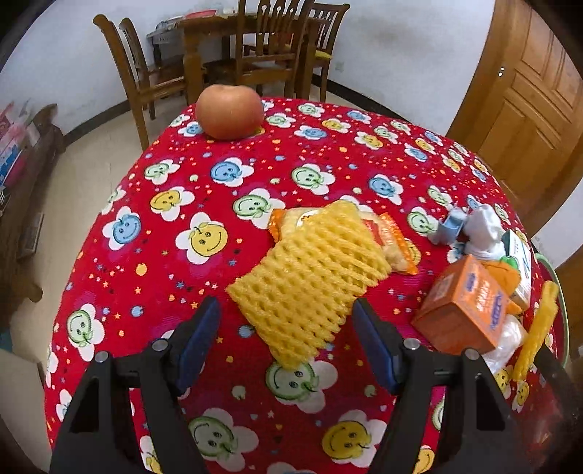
The orange carton near <470, 310> is how far from the surface at <157, 331>? Answer: 17.7 centimetres
camera to the orange snack wrapper near <395, 243> longer than camera to the apple near <230, 106>? True or false? Answer: False
Distance of the red smiley tablecloth near <226, 197> relative to the surface at <283, 117>? Answer: 16.1 centimetres
Which one is closer up, the orange carton near <470, 310> or the red smiley tablecloth near <226, 197>? Answer: The orange carton
Which is the more faraway one, the surface at <178, 209> or the surface at <173, 136>? Answer: The surface at <173, 136>
What distance separates the surface at <381, 301> from the camera? Answer: 13.5 centimetres
What's the distance to the surface at <283, 117> from the camera position? Answer: 26.2 centimetres
